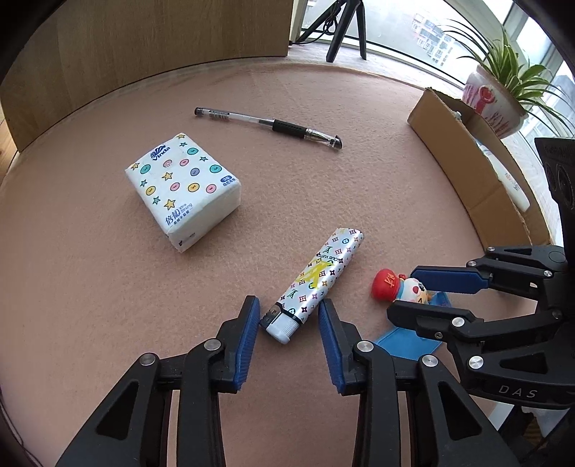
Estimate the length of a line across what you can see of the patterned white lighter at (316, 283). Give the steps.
True size ≈ 1.9 cm
Opposite edges: (301, 271), (327, 292)
Size in the image = sqrt((327 - 301)^2 + (292 - 271)^2) = 33 px
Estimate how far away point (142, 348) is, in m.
0.10
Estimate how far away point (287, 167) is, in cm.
16.7
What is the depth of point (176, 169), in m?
0.12
